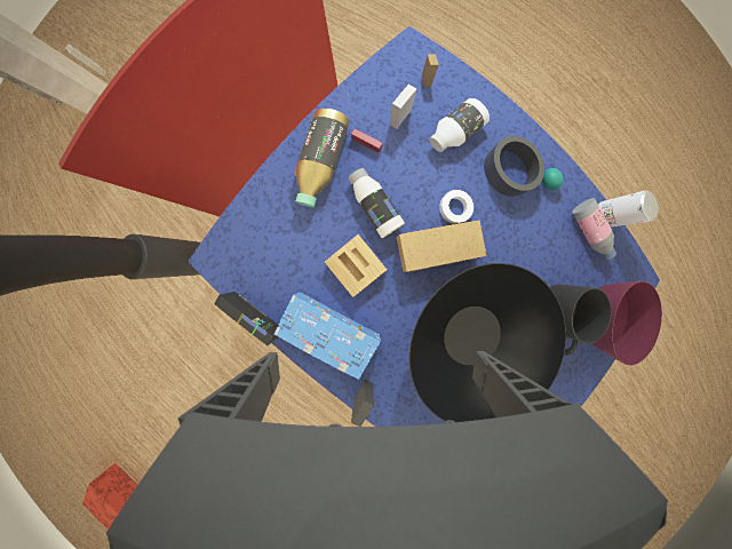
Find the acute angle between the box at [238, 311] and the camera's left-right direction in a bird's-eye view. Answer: ~35 deg
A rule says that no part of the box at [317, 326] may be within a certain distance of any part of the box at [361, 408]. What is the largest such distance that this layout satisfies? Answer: ~20 mm
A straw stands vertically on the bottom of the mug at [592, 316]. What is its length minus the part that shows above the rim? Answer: ~97 mm
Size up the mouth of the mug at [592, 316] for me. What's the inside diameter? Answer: ~85 mm
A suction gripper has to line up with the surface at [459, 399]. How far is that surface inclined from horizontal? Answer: ~54 deg
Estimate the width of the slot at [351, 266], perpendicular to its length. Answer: ~14 mm
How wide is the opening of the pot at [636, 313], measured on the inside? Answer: ~151 mm
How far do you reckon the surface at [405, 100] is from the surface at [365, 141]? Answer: ~95 mm
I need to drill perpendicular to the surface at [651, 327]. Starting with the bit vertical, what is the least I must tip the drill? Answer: ~85 deg
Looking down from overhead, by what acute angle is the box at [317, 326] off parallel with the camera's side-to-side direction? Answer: ~28 deg
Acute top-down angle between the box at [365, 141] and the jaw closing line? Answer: ~30 deg
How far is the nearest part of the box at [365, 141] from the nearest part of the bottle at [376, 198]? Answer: ~42 mm
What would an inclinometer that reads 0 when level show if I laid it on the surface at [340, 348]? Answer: ~0 deg
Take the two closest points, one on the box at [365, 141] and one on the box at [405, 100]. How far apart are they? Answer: ~43 mm
